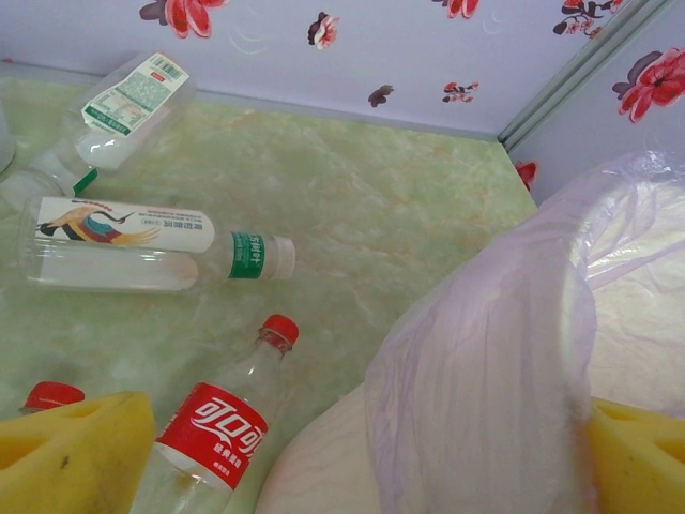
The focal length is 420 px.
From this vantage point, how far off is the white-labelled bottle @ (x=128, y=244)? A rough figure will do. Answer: 30 cm
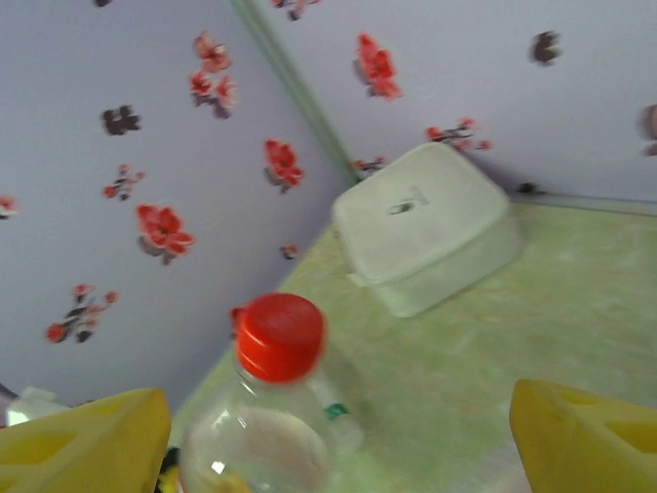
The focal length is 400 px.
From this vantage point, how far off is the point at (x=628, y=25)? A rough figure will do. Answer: 40 cm
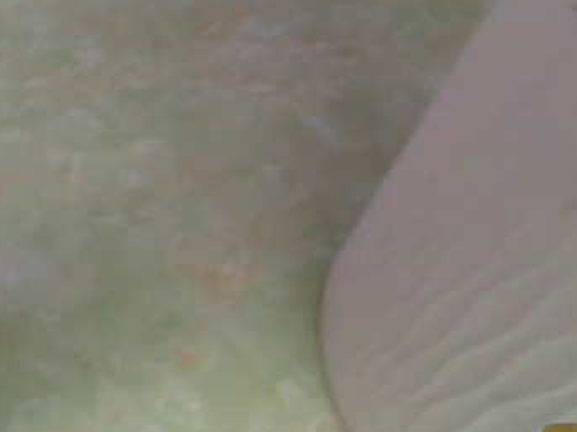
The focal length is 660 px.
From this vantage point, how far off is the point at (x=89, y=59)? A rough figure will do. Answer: 42 cm
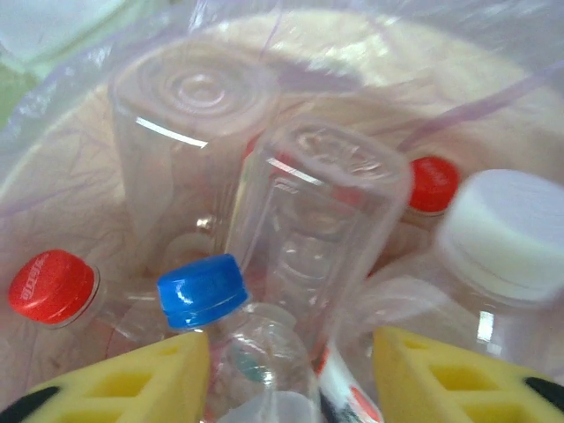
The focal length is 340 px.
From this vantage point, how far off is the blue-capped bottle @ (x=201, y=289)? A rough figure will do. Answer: 12 cm
